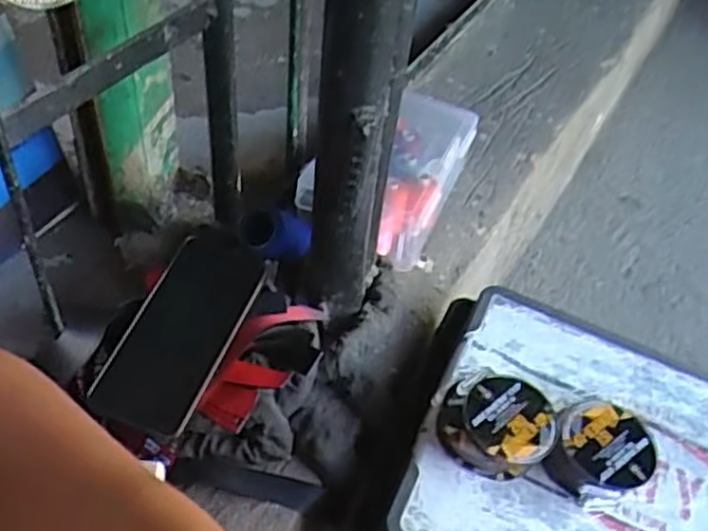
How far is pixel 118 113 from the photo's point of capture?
74.1 cm

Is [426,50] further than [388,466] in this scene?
Yes

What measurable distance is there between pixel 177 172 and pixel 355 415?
1.099ft

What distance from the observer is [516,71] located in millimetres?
1028

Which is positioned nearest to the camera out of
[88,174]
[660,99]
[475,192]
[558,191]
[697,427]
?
[697,427]

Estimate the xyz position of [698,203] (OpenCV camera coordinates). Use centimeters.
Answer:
(53.4, -9.7, 116.5)

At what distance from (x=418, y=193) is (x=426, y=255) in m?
0.078

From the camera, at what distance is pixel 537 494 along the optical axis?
58.9 centimetres

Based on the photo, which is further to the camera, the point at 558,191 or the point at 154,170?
the point at 558,191

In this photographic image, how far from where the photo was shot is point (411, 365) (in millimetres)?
696

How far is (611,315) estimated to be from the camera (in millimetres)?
996

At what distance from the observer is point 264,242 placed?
667 millimetres

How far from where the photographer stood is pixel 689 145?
126.6 cm

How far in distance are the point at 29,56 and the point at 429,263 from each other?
0.440 m

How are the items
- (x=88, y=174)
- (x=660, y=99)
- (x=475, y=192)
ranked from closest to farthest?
(x=88, y=174), (x=475, y=192), (x=660, y=99)

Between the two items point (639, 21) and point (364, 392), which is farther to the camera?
point (639, 21)

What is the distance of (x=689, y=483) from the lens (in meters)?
0.615

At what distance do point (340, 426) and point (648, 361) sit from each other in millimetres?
289

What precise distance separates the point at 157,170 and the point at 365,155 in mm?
345

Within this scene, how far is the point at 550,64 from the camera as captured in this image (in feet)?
3.447

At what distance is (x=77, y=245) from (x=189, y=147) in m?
0.261

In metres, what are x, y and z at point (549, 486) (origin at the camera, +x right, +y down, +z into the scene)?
(0.155, 0.175, 0.593)

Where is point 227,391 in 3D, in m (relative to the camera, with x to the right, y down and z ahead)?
(-0.102, 0.101, 0.601)
